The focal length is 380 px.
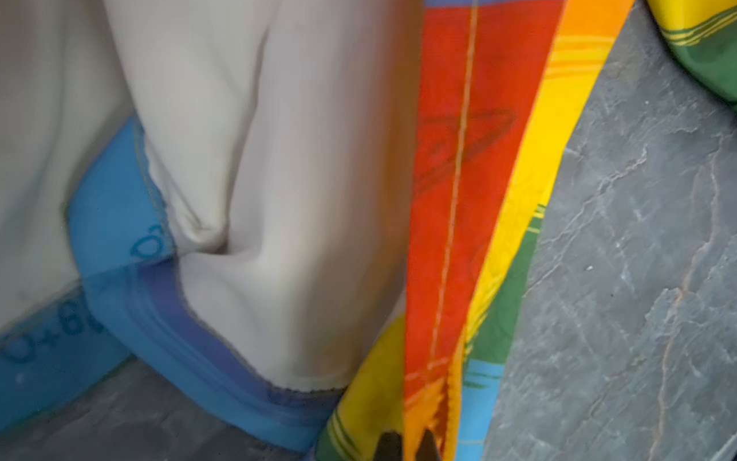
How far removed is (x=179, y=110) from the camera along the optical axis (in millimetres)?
96

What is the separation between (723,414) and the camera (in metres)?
0.189

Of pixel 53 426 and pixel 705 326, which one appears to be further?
pixel 705 326

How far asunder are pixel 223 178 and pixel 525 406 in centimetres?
13.5

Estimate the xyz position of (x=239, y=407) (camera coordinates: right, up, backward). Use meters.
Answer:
(-0.034, -0.044, -0.105)

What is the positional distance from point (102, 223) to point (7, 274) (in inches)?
0.93

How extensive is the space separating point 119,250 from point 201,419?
4.9 centimetres

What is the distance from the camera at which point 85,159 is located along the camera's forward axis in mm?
102

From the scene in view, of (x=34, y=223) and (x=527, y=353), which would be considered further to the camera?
(x=527, y=353)

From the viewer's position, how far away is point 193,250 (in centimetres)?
10.1

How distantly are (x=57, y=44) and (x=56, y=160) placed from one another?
0.98 inches

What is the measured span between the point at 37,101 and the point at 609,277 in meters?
0.199

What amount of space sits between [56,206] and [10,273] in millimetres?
18

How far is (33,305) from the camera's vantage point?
0.100m

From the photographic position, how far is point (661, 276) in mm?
173

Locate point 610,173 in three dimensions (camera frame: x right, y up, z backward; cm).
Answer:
(10.7, 2.3, -16.2)

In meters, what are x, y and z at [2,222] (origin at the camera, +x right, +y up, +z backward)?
(-0.085, 0.002, -0.097)

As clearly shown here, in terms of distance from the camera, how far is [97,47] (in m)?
0.100

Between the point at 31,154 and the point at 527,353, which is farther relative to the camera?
the point at 527,353

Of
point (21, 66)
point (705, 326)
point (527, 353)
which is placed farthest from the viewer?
point (705, 326)

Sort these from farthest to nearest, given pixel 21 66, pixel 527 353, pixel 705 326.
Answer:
pixel 705 326 > pixel 527 353 > pixel 21 66

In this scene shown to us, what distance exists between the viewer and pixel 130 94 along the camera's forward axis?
10.4 cm

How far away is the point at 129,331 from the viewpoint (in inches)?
3.92
